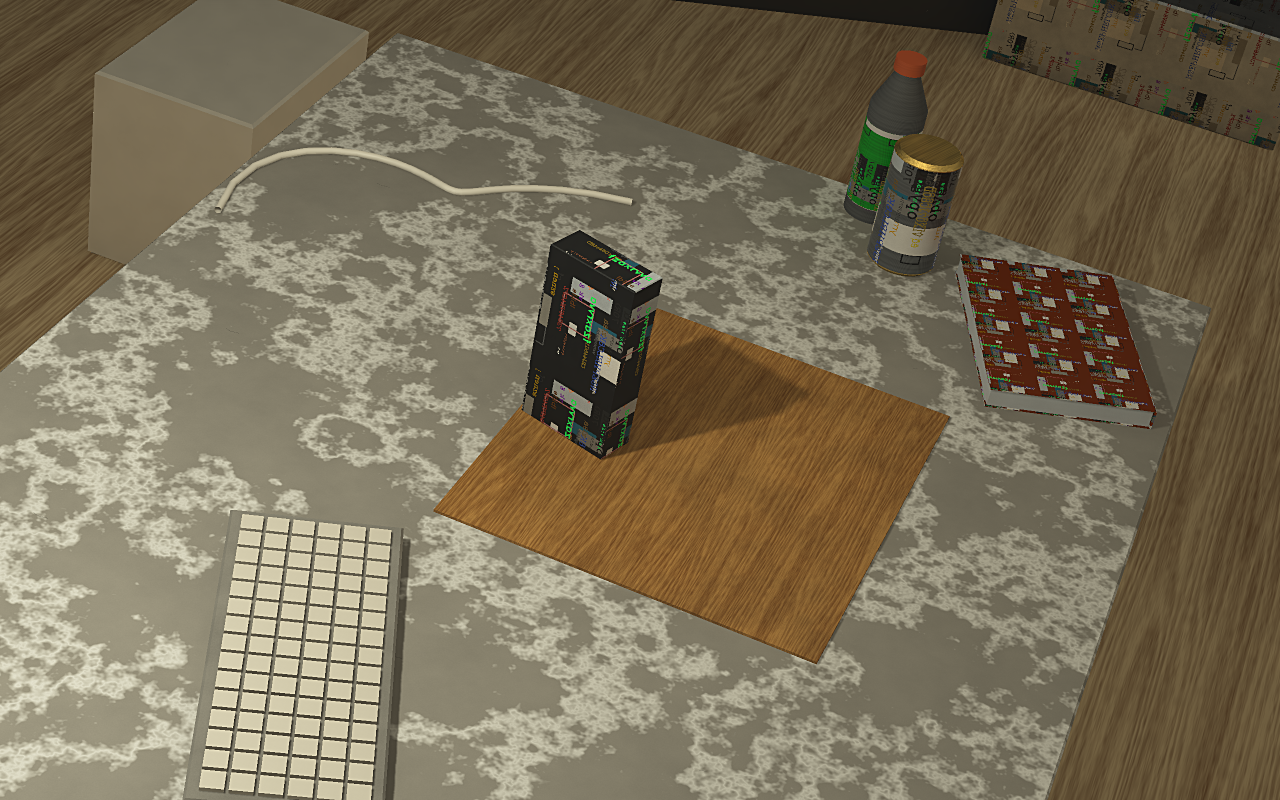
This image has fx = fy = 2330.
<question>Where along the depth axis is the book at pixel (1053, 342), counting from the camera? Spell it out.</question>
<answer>Two hundred twelve centimetres.</answer>
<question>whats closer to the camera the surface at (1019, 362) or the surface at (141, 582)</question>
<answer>The surface at (141, 582).</answer>
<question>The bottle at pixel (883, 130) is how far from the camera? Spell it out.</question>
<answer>Two hundred twenty-two centimetres.</answer>
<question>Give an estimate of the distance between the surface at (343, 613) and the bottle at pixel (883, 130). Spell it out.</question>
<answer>Eighty-two centimetres.</answer>
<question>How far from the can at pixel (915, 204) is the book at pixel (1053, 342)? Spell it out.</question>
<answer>Eighteen centimetres.</answer>
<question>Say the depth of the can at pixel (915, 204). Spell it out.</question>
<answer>Two hundred sixteen centimetres.</answer>
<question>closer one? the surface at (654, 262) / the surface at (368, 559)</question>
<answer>The surface at (368, 559).</answer>
